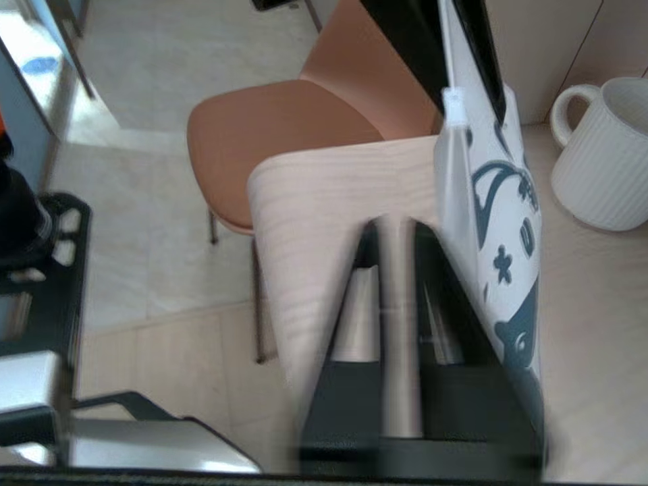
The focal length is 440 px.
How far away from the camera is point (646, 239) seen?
0.345 meters

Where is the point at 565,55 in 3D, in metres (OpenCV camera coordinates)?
(0.225, -0.175, 0.384)

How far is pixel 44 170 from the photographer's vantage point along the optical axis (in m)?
1.443

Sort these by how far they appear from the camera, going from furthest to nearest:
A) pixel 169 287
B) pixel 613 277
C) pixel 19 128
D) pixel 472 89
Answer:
pixel 19 128, pixel 169 287, pixel 613 277, pixel 472 89

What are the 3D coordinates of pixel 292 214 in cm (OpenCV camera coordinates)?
(-2.5, -2.3, 35.9)

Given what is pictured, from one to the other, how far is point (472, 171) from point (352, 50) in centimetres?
85.2

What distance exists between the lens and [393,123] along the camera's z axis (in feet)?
2.812

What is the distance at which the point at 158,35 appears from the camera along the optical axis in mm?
2108

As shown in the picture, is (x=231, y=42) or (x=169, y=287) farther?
(x=231, y=42)

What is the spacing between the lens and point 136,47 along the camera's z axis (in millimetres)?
2035

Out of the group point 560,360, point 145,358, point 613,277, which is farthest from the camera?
point 145,358

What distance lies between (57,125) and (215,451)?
1.429 m

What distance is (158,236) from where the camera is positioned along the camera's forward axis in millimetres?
1330

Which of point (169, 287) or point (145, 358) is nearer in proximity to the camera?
point (145, 358)

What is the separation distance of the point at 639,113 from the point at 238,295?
1020 mm

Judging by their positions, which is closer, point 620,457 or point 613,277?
point 620,457

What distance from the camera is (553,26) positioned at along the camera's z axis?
361 mm

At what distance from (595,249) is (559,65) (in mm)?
180

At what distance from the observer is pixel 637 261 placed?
0.331m

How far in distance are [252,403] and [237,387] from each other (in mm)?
54

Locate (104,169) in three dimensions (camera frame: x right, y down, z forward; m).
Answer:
(-0.735, -0.250, 1.520)

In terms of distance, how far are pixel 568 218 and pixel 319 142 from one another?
569 millimetres

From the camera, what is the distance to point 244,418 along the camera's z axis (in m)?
0.987
